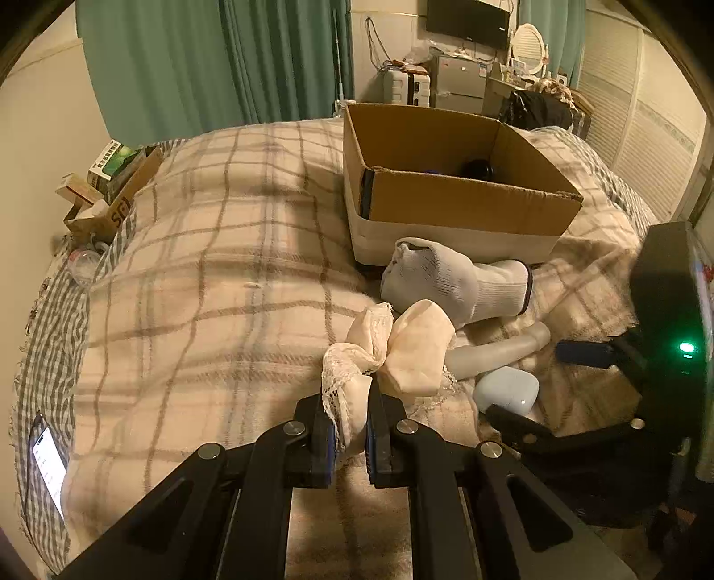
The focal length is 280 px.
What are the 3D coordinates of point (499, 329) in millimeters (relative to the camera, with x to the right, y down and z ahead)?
(137, 22, 218)

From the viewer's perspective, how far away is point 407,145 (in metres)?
0.306

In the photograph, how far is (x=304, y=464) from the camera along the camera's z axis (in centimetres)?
6.5

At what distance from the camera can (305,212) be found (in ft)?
0.839

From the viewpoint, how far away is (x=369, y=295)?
0.211 m

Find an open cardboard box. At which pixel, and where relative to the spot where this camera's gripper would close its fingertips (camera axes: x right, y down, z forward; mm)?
[469,201], offset (89, -110, 44)

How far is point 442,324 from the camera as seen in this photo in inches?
4.87

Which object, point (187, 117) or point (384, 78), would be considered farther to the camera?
point (384, 78)

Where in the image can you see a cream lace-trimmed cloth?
[402,353]

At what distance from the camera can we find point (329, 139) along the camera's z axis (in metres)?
0.360

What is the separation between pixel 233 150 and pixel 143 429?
0.313 meters

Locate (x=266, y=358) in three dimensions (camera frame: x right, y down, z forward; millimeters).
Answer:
(-42, 28, 140)

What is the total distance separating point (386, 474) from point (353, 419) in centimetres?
2.6

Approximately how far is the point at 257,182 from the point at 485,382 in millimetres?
278

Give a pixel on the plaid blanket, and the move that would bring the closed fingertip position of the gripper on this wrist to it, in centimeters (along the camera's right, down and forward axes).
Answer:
(214,277), offset (-9.6, -5.5, 5.4)

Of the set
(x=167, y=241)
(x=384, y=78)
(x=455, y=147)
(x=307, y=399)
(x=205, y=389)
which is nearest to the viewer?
(x=307, y=399)

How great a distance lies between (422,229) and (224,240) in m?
0.156

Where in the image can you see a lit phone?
(47, 464)

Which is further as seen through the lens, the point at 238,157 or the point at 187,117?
the point at 187,117

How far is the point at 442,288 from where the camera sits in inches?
6.90

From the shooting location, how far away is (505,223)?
191 millimetres
